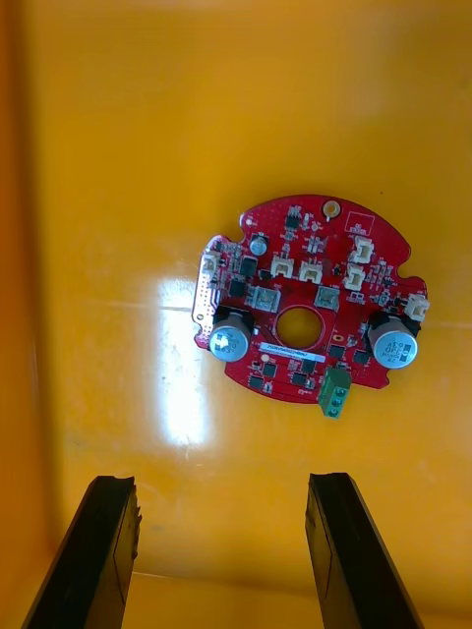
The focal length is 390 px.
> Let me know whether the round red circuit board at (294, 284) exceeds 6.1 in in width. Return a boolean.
false
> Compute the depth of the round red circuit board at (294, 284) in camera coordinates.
155 mm
